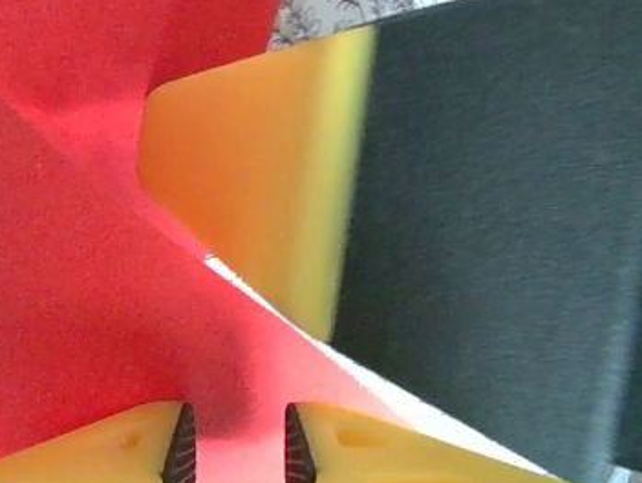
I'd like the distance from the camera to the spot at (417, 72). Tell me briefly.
Roughly 7.6 cm.
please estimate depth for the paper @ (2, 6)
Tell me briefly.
Approximately 9.1 cm.
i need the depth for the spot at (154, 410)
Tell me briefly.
Approximately 8.5 cm.
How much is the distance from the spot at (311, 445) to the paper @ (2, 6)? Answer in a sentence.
I'd say 6.9 cm.
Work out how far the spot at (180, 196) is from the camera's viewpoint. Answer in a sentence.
The depth is 9.4 cm.
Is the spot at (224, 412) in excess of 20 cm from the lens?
no
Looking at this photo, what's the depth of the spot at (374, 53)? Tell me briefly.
About 7.6 cm.
